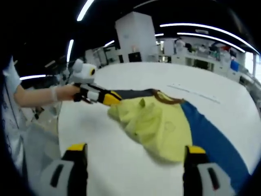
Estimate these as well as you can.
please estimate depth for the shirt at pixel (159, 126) Its depth is about 0.207 metres.
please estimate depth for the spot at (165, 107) Its depth is about 0.288 metres.
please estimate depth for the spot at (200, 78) Its depth is about 0.458 metres.
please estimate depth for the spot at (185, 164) Its depth is about 0.063 metres.
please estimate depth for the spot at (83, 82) Its depth is about 0.226 metres.
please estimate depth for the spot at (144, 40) Its depth is about 2.187 metres.
